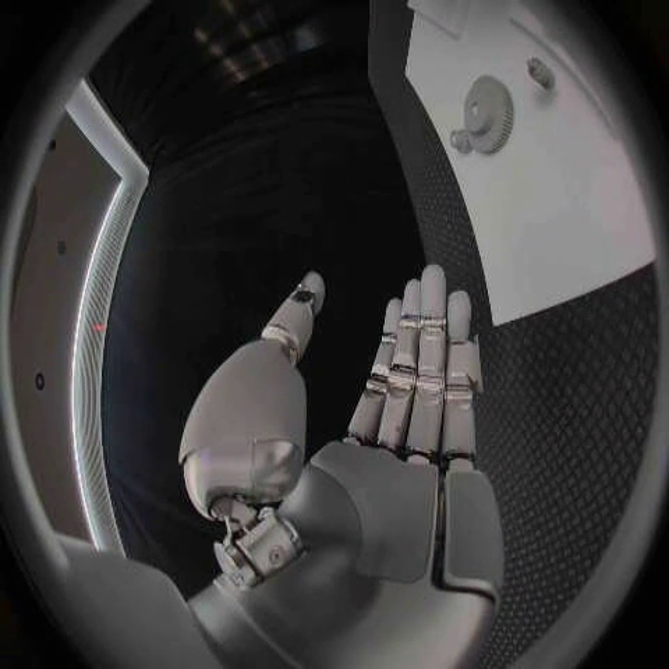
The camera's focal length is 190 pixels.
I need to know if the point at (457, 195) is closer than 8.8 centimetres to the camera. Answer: No
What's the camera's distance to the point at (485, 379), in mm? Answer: 168 millimetres
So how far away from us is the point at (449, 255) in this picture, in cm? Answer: 21.7 centimetres
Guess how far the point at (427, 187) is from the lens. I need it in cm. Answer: 23.8 centimetres
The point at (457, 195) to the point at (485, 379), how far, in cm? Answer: 17.3 centimetres
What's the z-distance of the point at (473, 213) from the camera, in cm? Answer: 15.2 centimetres
